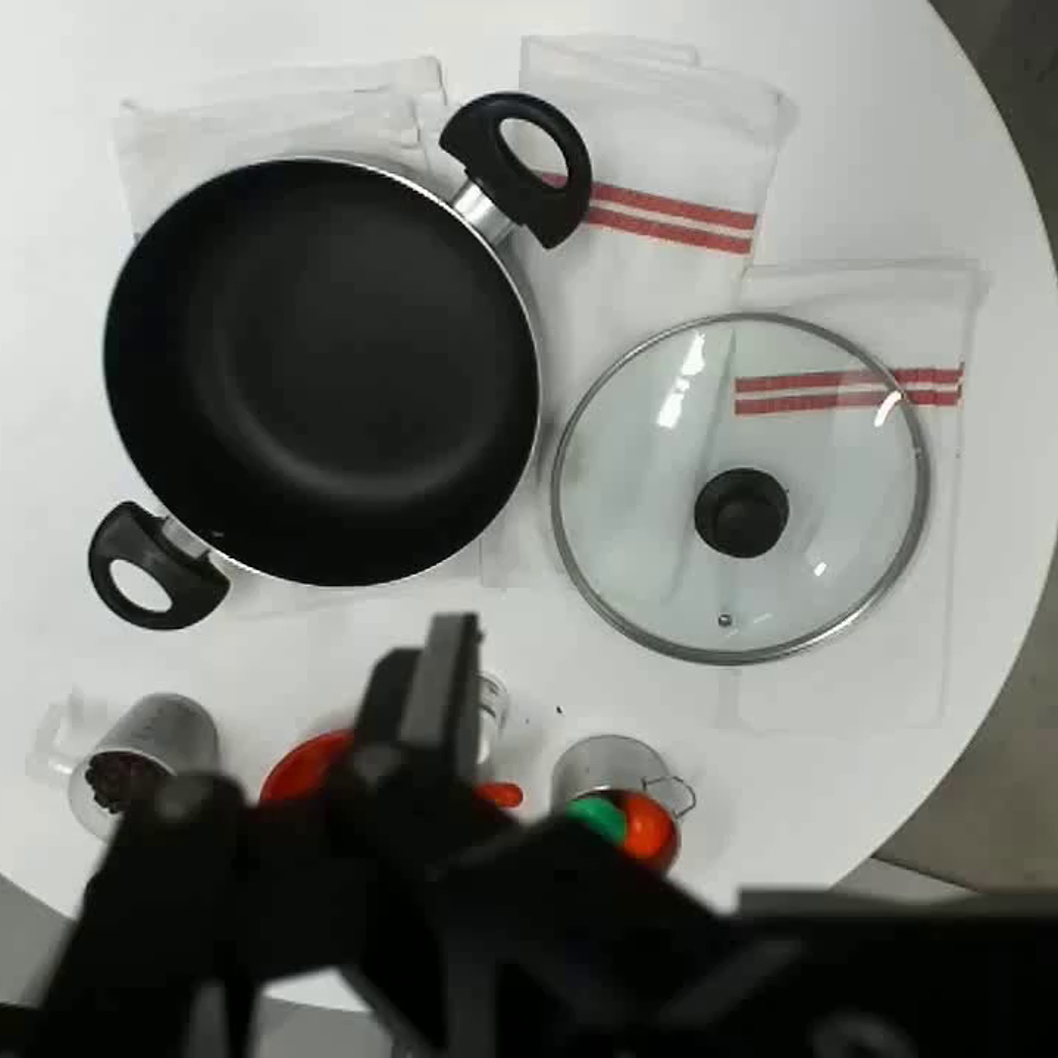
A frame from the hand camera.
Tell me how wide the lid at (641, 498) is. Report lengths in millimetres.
250
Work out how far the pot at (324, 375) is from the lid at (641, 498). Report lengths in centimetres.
22.3
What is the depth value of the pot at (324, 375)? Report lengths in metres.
0.697
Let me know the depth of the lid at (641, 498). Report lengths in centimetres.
72.6
